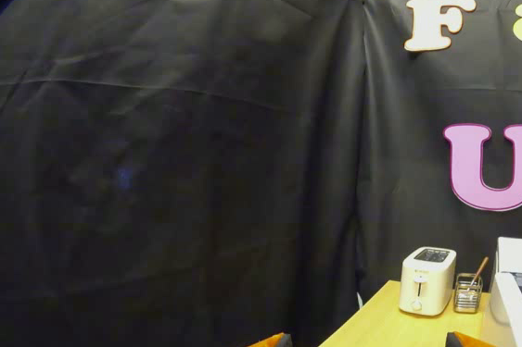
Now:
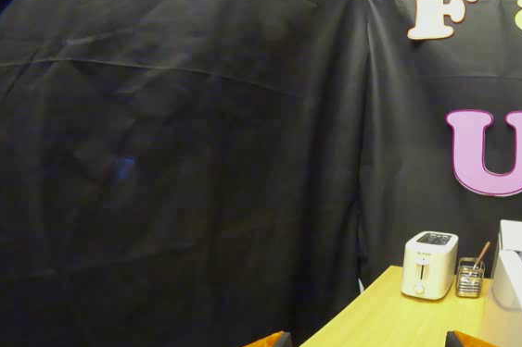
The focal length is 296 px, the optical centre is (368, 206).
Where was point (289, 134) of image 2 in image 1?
[285, 152]
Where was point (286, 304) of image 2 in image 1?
[284, 324]
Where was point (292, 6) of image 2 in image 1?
[286, 18]
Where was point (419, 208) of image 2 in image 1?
[417, 224]
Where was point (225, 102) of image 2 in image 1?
[220, 121]
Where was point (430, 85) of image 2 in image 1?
[428, 98]
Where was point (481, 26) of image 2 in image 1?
[479, 36]
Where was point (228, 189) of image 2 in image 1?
[224, 209]
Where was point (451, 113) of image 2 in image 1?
[449, 127]
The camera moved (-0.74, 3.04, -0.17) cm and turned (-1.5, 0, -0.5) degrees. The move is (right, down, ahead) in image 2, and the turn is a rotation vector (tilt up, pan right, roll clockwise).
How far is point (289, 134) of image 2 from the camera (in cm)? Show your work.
Match in image 1: (285, 152)
Lens distortion: too large to triangulate
Depth ≈ 70.3 cm
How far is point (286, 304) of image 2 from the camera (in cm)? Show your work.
Match in image 1: (284, 324)
Lens distortion: too large to triangulate
Depth ≈ 70.5 cm
